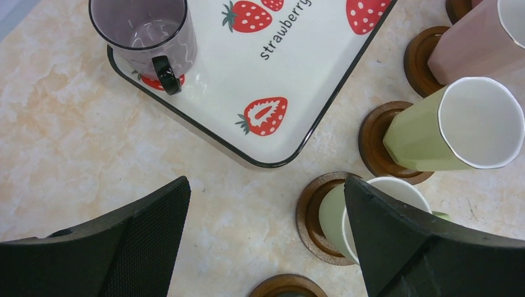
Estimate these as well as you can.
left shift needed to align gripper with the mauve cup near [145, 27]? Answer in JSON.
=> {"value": true}
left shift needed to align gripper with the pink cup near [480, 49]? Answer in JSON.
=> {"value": false}
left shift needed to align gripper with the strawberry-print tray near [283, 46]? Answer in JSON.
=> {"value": false}
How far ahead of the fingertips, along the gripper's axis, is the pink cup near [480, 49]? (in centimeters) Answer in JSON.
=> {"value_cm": 17.3}
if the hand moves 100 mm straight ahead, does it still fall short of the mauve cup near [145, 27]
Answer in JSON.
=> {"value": true}
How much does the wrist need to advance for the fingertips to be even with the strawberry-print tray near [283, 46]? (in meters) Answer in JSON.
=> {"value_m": 0.246}
